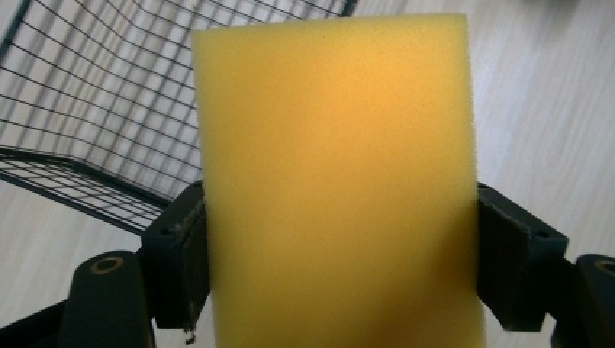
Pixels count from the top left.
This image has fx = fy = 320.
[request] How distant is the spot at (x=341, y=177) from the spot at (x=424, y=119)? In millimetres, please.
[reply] Roughly 22 mm.
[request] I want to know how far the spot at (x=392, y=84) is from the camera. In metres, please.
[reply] 0.068 m or so.
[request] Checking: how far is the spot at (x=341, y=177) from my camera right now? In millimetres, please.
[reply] Around 71 mm.
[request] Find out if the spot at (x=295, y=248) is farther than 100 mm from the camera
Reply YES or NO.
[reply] NO
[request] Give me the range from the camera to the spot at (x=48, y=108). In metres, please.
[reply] The camera is 0.223 m from the spot at (x=48, y=108).
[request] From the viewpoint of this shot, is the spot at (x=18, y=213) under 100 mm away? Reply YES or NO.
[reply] NO
